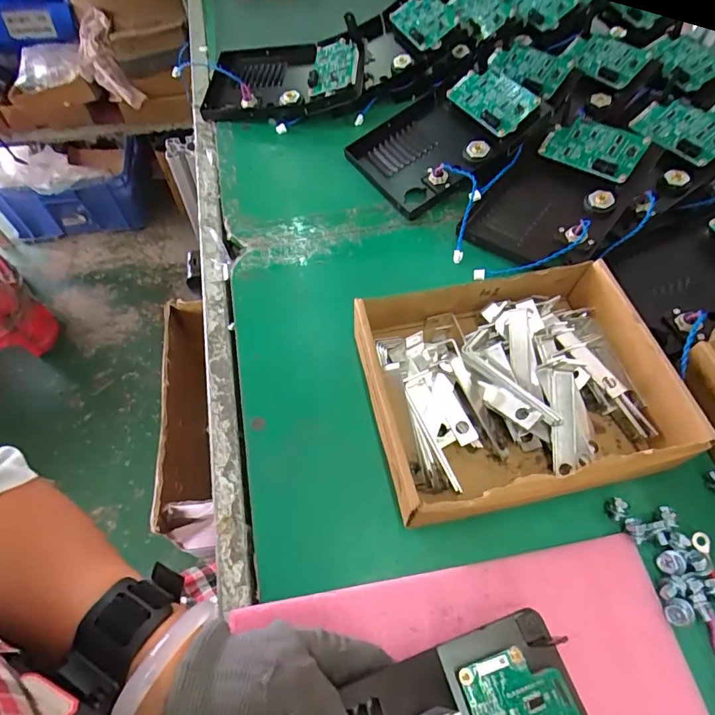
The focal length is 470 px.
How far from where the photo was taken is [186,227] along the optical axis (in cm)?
150.7

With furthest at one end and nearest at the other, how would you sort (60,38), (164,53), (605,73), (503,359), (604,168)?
1. (60,38)
2. (164,53)
3. (605,73)
4. (604,168)
5. (503,359)

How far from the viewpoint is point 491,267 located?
1.475 feet

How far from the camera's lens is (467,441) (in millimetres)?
354

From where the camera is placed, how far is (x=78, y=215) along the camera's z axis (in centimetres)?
138.0

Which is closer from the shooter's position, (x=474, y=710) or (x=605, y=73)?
(x=474, y=710)

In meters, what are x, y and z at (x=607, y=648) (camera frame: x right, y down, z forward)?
(0.160, 0.186, 0.297)

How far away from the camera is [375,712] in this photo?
259 millimetres

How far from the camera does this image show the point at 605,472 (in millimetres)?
304

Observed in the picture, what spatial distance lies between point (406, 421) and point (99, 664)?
0.228 meters

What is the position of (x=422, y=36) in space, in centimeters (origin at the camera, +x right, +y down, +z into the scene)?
(7.9, -39.1, 56.8)

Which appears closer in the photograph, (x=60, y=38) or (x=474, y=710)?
(x=474, y=710)

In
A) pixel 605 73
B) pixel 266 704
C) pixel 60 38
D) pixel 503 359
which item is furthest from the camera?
pixel 60 38

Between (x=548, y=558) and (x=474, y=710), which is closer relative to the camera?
(x=474, y=710)

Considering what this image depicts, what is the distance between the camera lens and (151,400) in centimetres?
120.1

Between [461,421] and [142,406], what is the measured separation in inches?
41.00

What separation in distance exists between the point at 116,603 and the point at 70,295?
1334 millimetres

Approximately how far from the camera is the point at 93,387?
1191 mm

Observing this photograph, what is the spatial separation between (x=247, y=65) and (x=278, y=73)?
0.044m

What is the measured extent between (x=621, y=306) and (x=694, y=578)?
0.653ft

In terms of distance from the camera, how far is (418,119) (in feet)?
1.828

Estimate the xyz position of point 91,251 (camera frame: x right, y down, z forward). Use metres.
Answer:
(-0.823, -0.327, 1.439)

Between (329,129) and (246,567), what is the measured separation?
1.654ft
